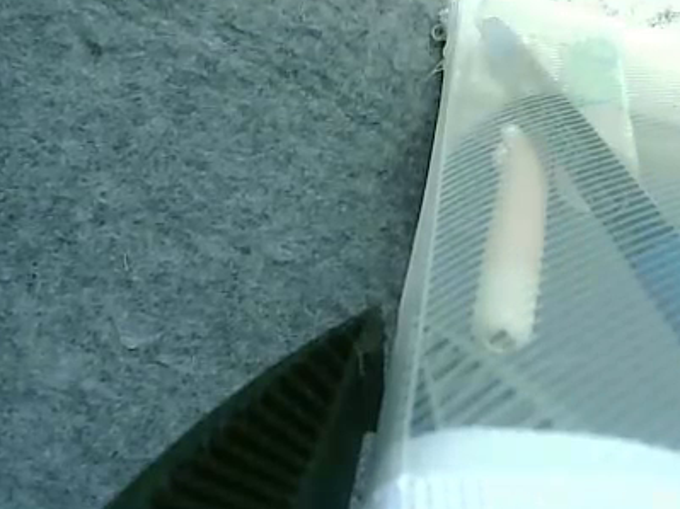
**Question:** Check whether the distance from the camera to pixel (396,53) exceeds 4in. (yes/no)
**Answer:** Yes

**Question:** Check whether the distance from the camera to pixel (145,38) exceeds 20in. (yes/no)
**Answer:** No

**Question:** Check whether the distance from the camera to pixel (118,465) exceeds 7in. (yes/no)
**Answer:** Yes

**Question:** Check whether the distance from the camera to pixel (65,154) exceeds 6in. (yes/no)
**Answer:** Yes

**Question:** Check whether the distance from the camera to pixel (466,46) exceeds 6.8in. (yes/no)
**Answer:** Yes

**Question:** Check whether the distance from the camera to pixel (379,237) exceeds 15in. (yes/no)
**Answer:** No

